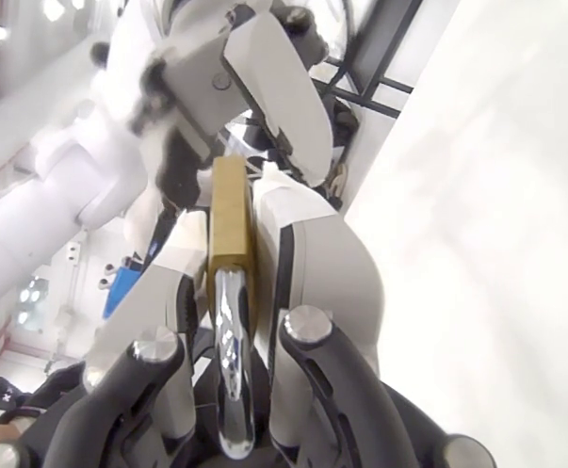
does the spot at pixel (73, 317) sit closer to the lens than the padlock at (229, 220) does
Return a boolean.
false
please estimate depth for the spot at pixel (331, 311)
Roughly is fine.
100 mm
Check which of the spot at pixel (528, 272) and the spot at pixel (445, 309) is farther from the camera.
the spot at pixel (445, 309)
checking depth order, the spot at pixel (258, 91) or the spot at pixel (341, 425) nearer the camera?
the spot at pixel (341, 425)
How far do you reckon the spot at pixel (58, 286) is from the padlock at (229, 220)? Roughly is fine.
5945 mm
Is the spot at pixel (58, 286) more distant from the camera than 3000 mm? Return a boolean.
true
